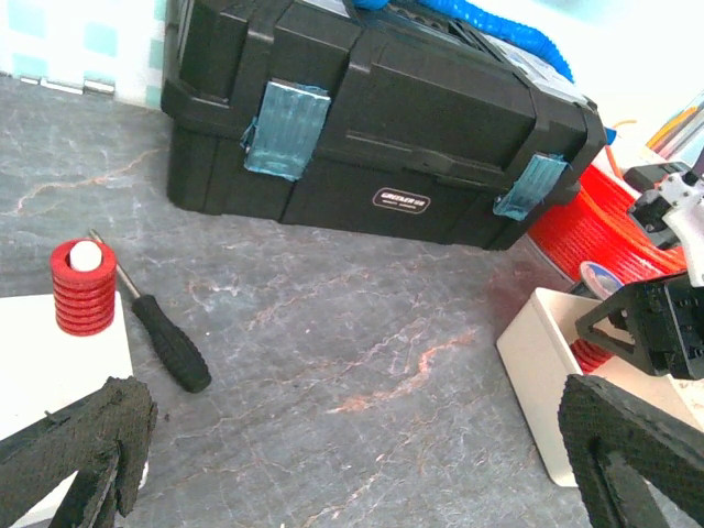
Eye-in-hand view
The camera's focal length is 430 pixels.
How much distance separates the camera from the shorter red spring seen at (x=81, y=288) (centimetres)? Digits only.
22.3
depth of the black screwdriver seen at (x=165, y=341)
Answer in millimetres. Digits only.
276
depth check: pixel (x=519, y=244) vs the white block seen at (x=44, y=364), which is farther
pixel (x=519, y=244)
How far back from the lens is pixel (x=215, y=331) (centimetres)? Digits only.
30.8
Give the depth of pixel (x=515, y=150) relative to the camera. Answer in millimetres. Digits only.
407
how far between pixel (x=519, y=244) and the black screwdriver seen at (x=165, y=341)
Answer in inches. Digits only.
18.3
